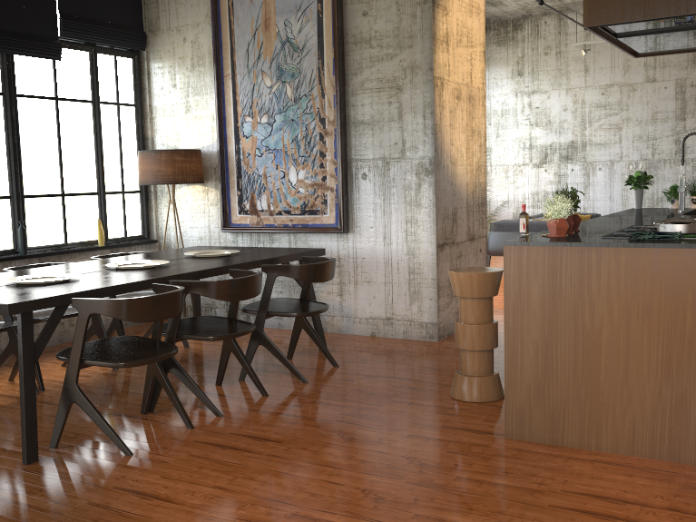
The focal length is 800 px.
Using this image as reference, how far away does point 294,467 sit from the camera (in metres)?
4.72

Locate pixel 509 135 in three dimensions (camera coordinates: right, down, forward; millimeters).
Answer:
(3779, -2934, 19016)

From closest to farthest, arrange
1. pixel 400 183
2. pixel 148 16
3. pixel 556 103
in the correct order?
pixel 400 183, pixel 148 16, pixel 556 103

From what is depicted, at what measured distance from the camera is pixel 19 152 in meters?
8.16

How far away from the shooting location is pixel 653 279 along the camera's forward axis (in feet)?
15.2

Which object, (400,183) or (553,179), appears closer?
(400,183)

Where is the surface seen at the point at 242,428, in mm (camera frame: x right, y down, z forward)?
(-723, 1146, 5491)

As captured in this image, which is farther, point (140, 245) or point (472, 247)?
point (140, 245)

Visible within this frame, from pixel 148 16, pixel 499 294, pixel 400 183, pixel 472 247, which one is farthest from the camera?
pixel 499 294

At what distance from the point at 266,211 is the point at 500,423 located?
435 cm

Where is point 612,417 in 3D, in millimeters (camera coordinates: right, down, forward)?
(1569, 926, 4819)

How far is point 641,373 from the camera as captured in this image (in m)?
4.72

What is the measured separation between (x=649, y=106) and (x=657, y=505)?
14963 mm

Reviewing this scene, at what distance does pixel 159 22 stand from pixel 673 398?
24.1ft

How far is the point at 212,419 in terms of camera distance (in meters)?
5.70

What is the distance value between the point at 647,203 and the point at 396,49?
11.4 m

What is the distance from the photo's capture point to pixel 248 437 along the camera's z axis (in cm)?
529

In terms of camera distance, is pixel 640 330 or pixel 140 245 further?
pixel 140 245

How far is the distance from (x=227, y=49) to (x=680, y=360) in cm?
621

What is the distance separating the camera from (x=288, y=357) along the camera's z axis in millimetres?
7546

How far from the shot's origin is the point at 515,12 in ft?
60.0

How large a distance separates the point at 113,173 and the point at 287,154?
2168 mm

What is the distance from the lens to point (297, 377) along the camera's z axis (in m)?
6.68
